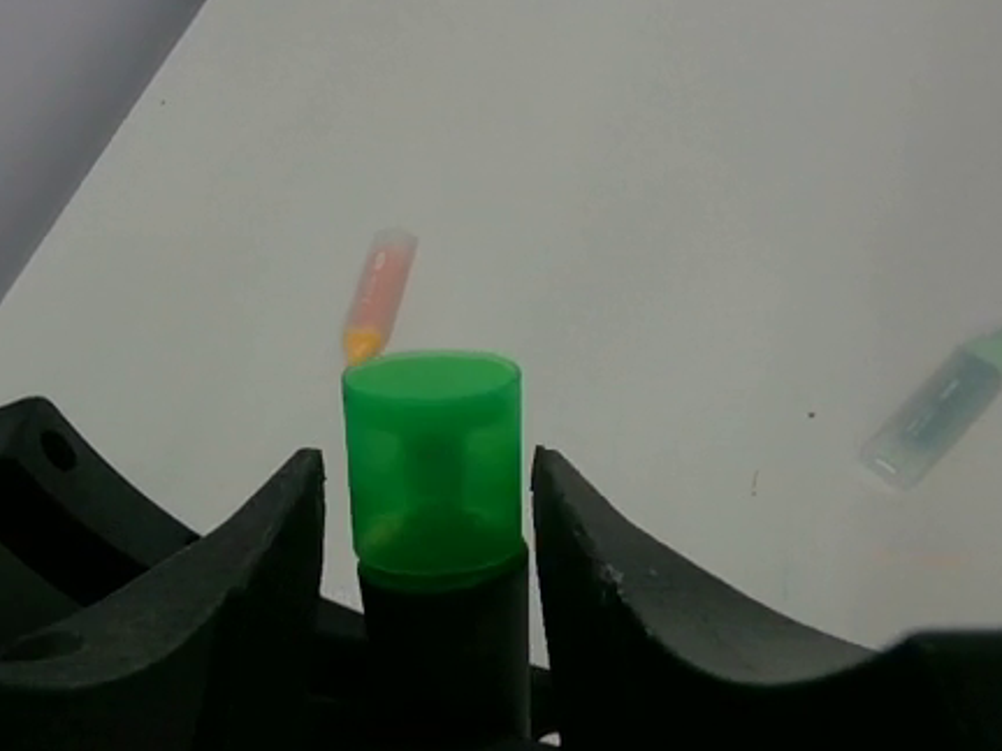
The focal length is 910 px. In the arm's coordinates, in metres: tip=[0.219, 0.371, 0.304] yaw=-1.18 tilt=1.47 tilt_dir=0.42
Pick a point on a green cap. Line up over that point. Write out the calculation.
Green cap: pixel (432, 418)
Spot straight below the gripper: (425, 477)
Offset right in the picture ≈ 0.007 m
Offset up in the picture ≈ -0.001 m
Picture right, in the arm's axes = (cos(yaw), sin(yaw)) = (cos(-1.18), sin(-1.18)) = (0.381, -0.925)
Picture up, in the arm's axes = (-sin(yaw), cos(yaw)) = (0.925, 0.381)
Move = offset right × picture right + offset up × picture up = 0.007 × (0.381, -0.925) + (-0.001) × (0.925, 0.381) = (0.002, -0.007) m
New position = tip + move = (0.219, 0.371) + (0.002, -0.007) = (0.221, 0.364) m
Length of the move = √(0.002² + (-0.007)²) = 0.007 m
Lined up before the move (within 0.02 m)? 0.007 < 0.02, so yes
